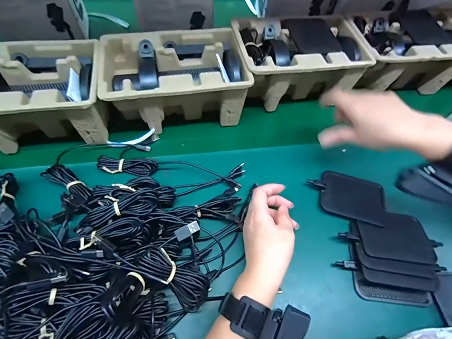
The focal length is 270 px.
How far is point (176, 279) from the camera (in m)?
0.296
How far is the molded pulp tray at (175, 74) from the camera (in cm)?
45.7
